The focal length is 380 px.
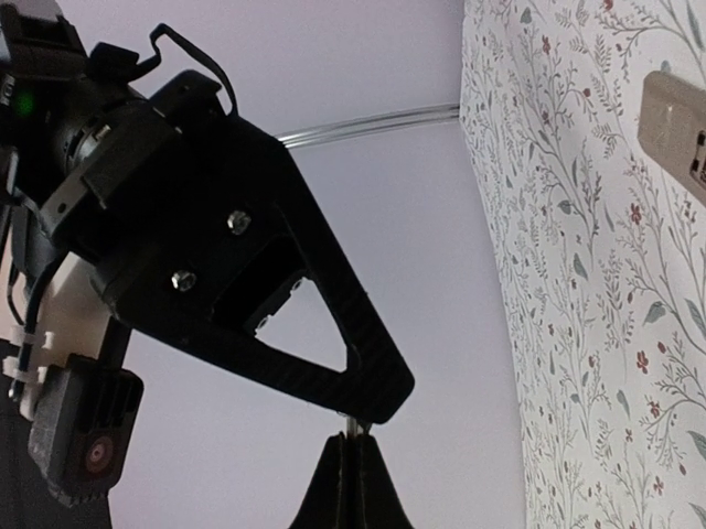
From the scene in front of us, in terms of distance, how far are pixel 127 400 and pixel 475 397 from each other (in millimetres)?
620

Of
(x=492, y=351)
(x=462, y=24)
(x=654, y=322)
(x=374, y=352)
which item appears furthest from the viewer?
(x=492, y=351)

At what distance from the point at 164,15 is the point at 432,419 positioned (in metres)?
0.861

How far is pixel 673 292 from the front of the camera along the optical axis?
0.552 ft

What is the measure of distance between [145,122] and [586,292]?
1.153ft

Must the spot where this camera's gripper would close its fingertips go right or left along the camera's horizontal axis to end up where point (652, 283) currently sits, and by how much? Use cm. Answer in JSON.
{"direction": "right", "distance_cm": 19.7}

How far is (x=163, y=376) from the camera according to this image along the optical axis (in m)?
0.756

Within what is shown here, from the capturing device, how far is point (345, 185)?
81.6 cm

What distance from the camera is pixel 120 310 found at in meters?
0.082

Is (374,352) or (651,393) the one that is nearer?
(374,352)

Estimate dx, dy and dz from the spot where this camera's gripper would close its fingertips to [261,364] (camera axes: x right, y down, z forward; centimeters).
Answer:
(-2.2, -2.6, -0.5)

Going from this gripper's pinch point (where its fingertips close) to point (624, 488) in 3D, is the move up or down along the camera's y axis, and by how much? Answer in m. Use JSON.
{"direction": "down", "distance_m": 0.138}

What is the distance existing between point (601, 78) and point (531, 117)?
16.0 cm

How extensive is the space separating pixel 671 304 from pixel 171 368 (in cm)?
86.5

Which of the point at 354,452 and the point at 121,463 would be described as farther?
the point at 121,463

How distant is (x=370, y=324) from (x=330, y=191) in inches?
29.39

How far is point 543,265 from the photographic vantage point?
1.343 feet

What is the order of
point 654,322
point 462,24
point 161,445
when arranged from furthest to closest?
point 161,445, point 462,24, point 654,322

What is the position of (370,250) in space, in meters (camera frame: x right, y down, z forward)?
(0.040, -0.017, 0.754)

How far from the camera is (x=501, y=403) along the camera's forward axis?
60.5 cm

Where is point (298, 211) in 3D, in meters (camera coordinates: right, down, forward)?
(-0.013, -0.013, 0.098)

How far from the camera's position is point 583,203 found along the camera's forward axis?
0.925 ft

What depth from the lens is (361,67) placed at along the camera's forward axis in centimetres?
68.8

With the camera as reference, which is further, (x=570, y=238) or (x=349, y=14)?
(x=349, y=14)

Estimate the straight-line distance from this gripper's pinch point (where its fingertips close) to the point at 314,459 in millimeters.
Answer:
640

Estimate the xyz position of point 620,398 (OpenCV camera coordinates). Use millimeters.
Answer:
(219, 113, 237)

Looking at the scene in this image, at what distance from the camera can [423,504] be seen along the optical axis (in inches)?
22.63
